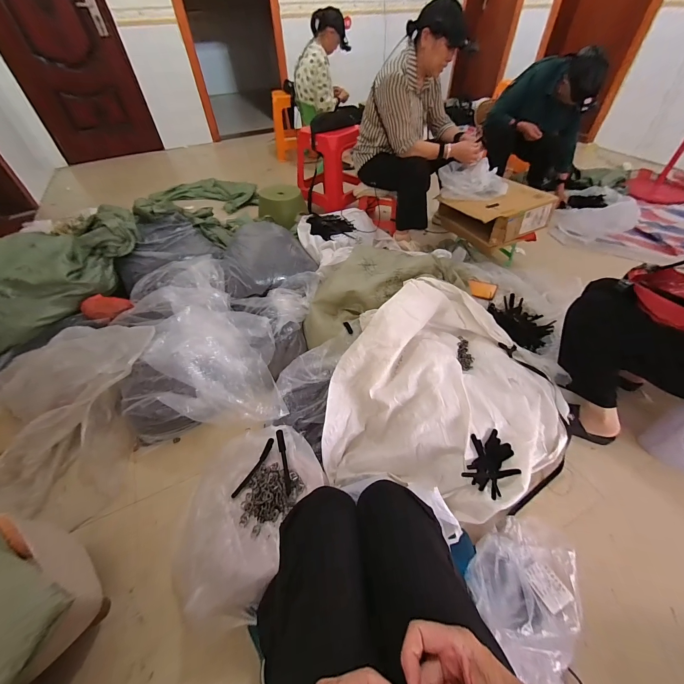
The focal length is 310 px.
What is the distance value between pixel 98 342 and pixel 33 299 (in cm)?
49.8

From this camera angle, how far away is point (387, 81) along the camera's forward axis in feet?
4.06

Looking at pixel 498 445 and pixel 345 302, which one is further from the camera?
pixel 345 302

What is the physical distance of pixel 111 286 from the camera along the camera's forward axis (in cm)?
133.3

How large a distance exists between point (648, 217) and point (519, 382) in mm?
1637

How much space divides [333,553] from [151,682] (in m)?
0.57

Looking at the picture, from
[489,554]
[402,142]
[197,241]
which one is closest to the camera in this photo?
[489,554]

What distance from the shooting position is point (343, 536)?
1.441 ft

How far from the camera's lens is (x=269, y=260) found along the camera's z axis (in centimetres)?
134.2

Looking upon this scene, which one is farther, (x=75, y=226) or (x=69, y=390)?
(x=75, y=226)

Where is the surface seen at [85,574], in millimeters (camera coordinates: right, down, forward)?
(-543, 493, 648)

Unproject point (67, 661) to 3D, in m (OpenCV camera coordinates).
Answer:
(-0.553, 0.641, 0.615)

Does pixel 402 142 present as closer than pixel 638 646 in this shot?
No

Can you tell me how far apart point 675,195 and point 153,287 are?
9.772 ft

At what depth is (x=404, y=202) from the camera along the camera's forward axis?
1455 mm

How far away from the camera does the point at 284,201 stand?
1653mm

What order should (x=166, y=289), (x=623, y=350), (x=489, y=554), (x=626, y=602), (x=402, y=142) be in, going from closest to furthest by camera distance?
(x=489, y=554)
(x=626, y=602)
(x=623, y=350)
(x=166, y=289)
(x=402, y=142)

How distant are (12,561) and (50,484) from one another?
341 mm

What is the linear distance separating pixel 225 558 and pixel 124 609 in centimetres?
30.7

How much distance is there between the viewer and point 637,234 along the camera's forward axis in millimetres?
1647

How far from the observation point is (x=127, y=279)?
137.6cm

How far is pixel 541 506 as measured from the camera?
0.85m

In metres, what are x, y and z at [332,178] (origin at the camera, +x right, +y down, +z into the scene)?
(-0.053, -0.894, 1.676)
